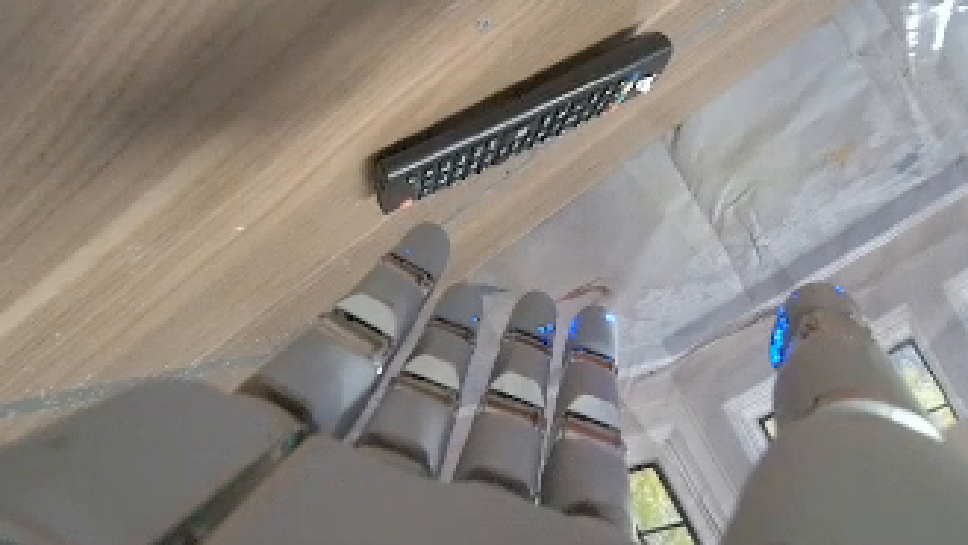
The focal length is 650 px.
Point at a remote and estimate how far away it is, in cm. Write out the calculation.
Location: (586, 83)
Opposite edges: (375, 189), (668, 45)
Size in pixels = sqrt((668 - 375)^2 + (189 - 45)^2) = 326 px
True size: about 16.5 cm
Distance = focal length * true size / size in pixels = 650 * 16.5 / 326 = 32.9 cm
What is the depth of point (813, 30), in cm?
65.1
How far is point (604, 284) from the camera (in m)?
0.701
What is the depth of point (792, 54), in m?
0.655
